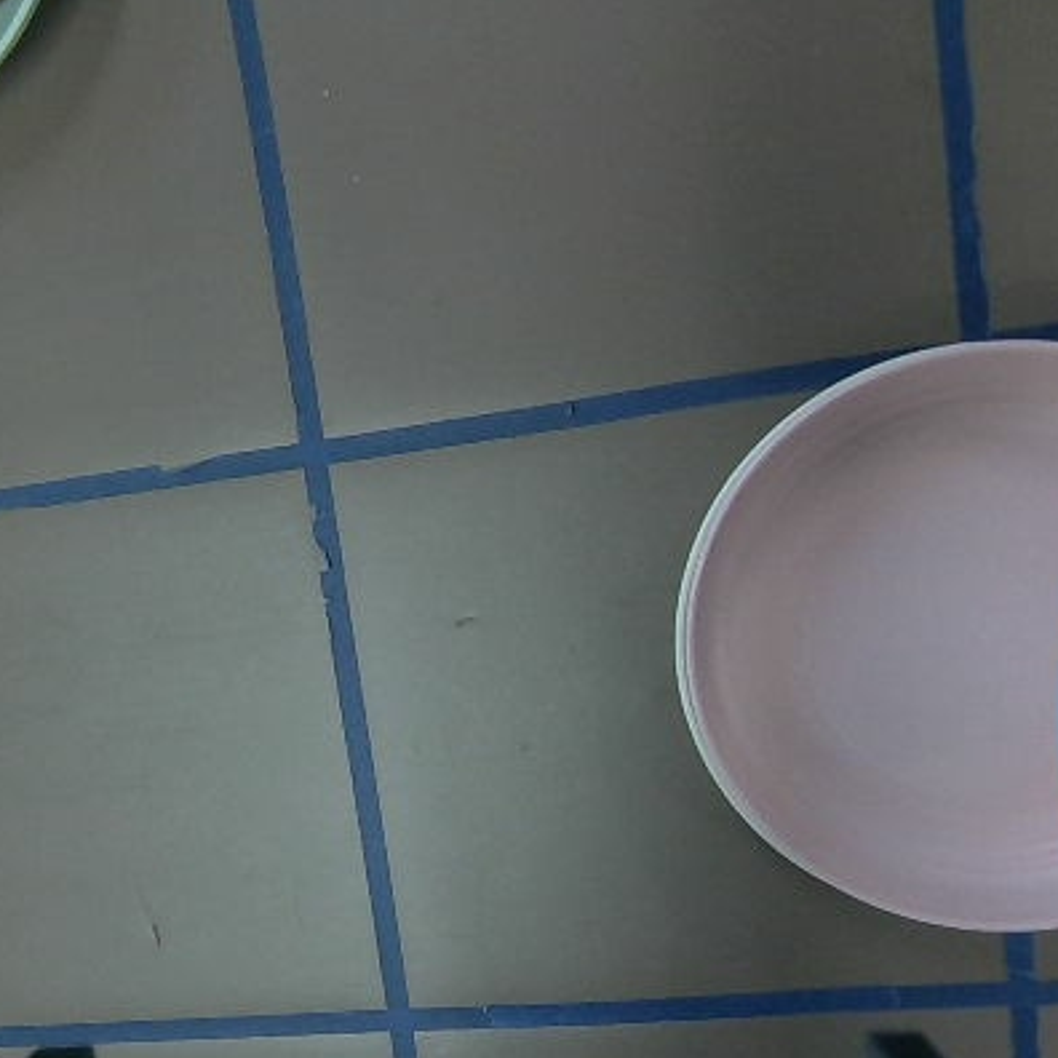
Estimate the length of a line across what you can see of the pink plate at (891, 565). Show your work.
True size ≈ 19.8 cm
Edge pixels: (869, 900), (983, 346)
Size in pixels = √((983 − 869)² + (900 − 346)²) = 566 px
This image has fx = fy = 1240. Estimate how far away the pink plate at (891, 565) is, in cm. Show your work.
Depth = focal length × true size ÷ size in pixels = 1240 × 19.8 ÷ 566 = 43.4 cm
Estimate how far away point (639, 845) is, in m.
0.489
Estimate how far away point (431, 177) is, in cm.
46.2
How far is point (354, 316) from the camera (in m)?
0.477
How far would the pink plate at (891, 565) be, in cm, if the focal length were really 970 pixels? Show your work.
Depth = focal length × true size ÷ size in pixels = 970 × 19.8 ÷ 566 = 33.9 cm
